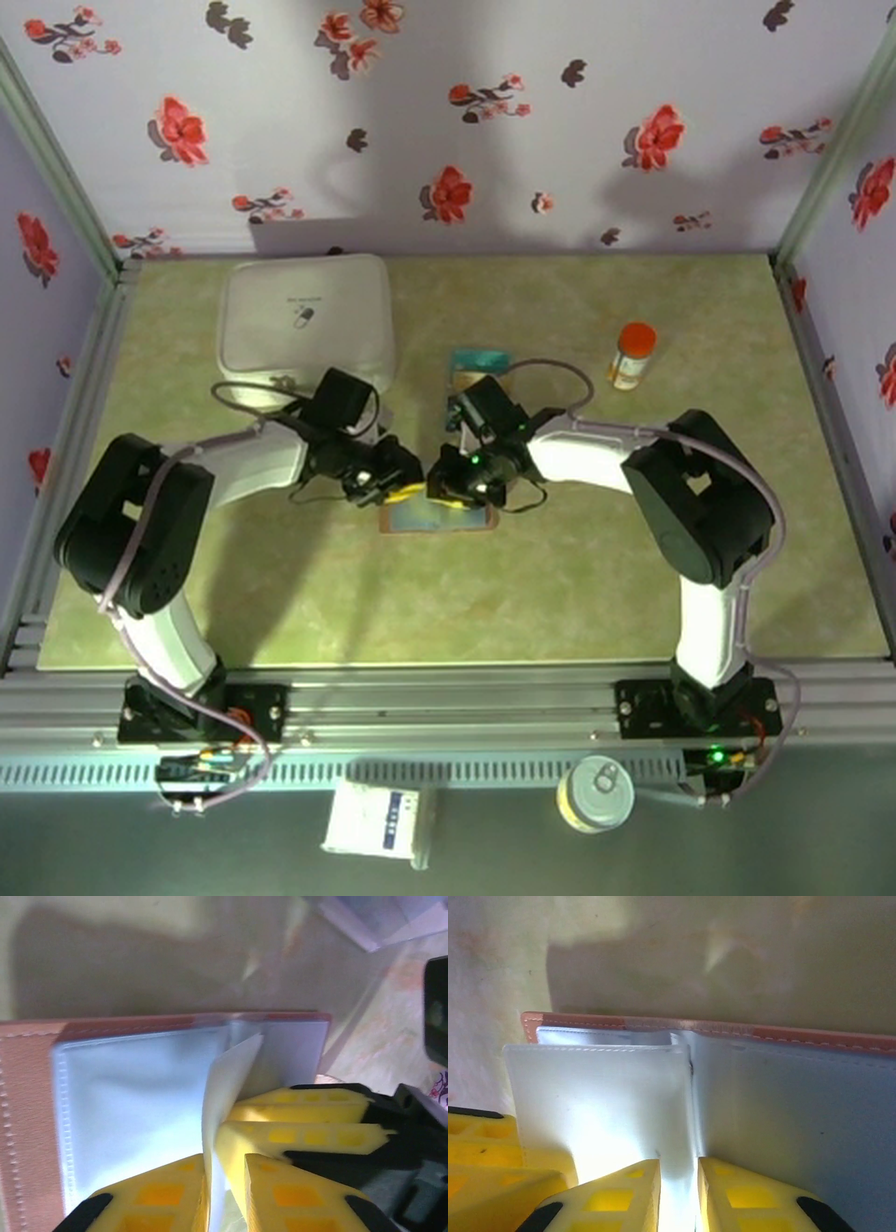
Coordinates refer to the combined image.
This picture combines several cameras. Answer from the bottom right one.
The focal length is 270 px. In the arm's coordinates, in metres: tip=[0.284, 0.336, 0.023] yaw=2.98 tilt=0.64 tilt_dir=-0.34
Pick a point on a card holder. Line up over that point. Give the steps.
Card holder: pixel (784, 1107)
Going straight down, the gripper lands at: (679, 1170)
Gap right in the picture ≈ 0.031 m
Gap up in the picture ≈ 0.030 m
Picture right, in the arm's axes = (cos(yaw), sin(yaw)) = (cos(2.98), sin(2.98)) = (-0.987, 0.161)
Picture up, in the arm's axes = (-sin(yaw), cos(yaw)) = (-0.161, -0.987)
Move = gap right * picture right + gap up * picture up = 0.031 * (-0.987, 0.161) + 0.030 * (-0.161, -0.987) = (-0.035, -0.025) m
Goal = tip + move = (0.284, 0.336) + (-0.035, -0.025) = (0.249, 0.311) m
Distance to move = sqrt((-0.035)^2 + (-0.025)^2) = 0.043 m
Lined up before moving (within 0.02 m)? 0.043 >= 0.02, so no
